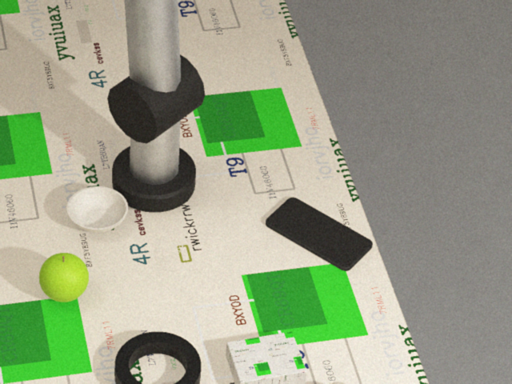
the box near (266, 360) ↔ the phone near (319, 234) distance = 1ft
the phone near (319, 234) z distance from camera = 8ft
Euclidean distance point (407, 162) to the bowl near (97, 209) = 4ft
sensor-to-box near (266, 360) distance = 7ft
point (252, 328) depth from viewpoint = 8ft
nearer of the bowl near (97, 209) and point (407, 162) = the bowl near (97, 209)
